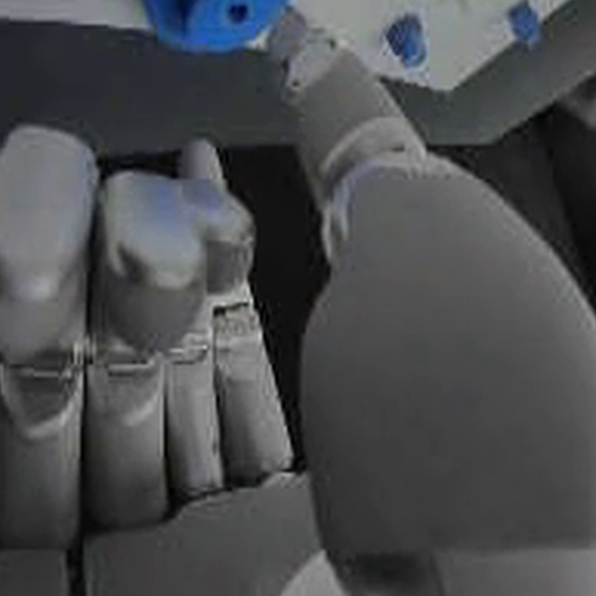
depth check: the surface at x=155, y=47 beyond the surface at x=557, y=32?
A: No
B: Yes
A
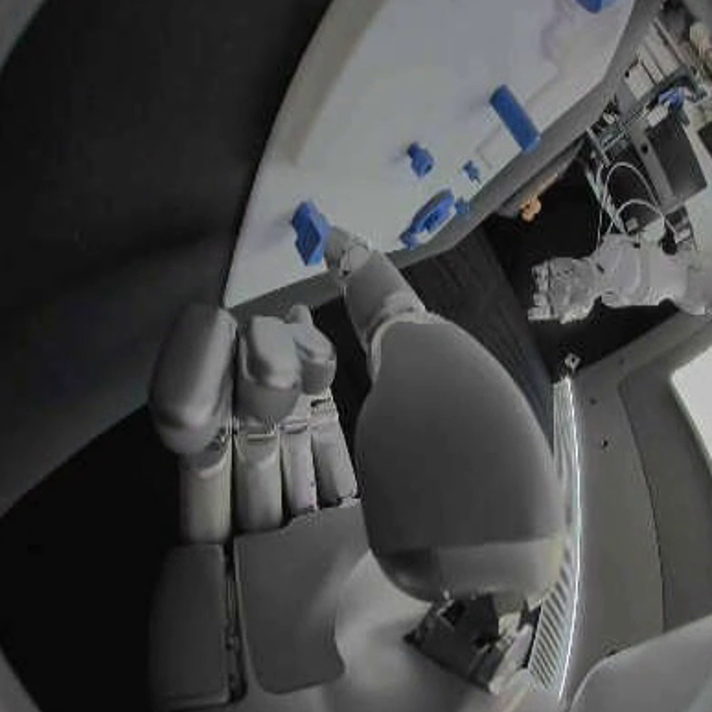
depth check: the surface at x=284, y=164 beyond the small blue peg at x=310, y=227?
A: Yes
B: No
B
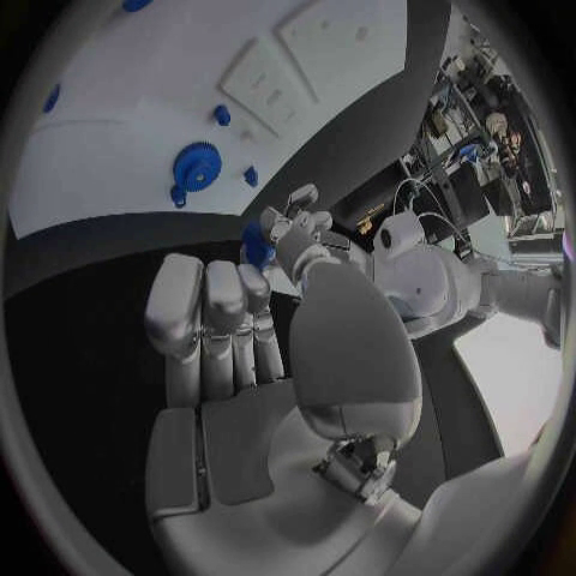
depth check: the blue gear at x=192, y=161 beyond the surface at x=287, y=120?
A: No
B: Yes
A
